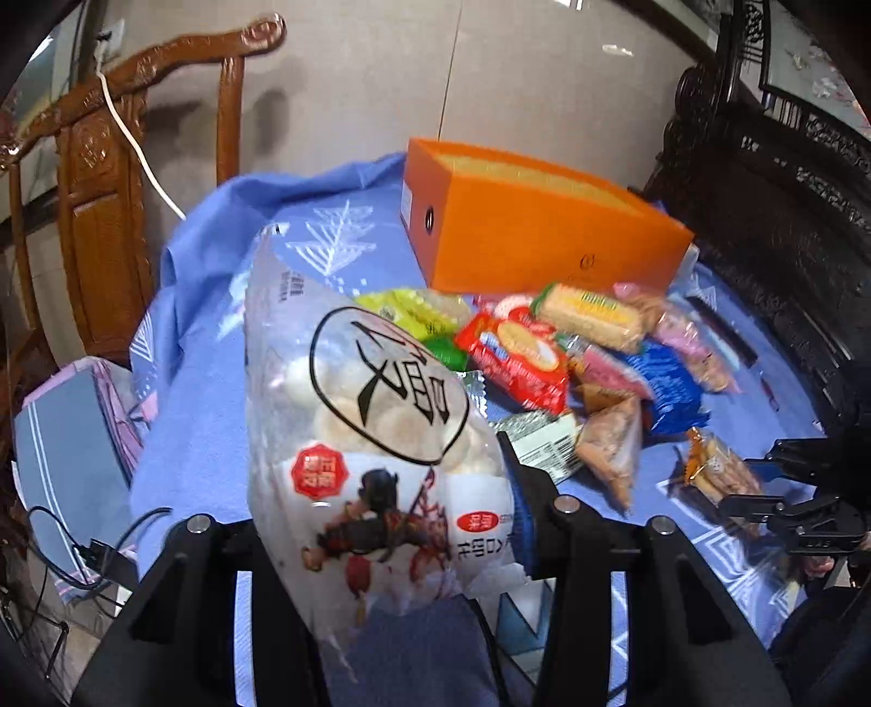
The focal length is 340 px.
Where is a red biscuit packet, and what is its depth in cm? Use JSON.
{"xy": [518, 359], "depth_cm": 20.0}
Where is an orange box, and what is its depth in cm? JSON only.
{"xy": [494, 222], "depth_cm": 26.1}
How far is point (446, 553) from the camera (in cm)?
6.4
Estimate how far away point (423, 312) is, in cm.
24.2
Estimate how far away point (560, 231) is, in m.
0.277
